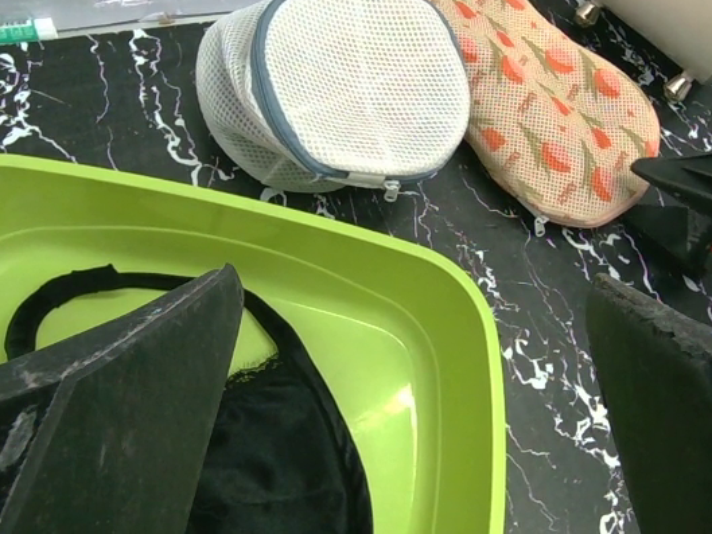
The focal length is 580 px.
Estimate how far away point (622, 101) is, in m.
0.515
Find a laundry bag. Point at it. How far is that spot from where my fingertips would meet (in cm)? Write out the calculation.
Where the fingertips would meet: at (410, 290), depth ≈ 14.9 cm
Laundry bag: at (334, 93), depth ≈ 38.5 cm
Forward = object depth - fingertip depth = 38.5 - 14.9 = 23.6 cm
Right of the fingertips ≈ -5.3 cm
Down from the fingertips ≈ -10.0 cm
Straight-line distance = √(forward² + right² + down²) = √(23.6² + (-5.3)² + (-10.0)²) = 26.2 cm
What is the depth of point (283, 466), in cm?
33.1
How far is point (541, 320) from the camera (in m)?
0.455
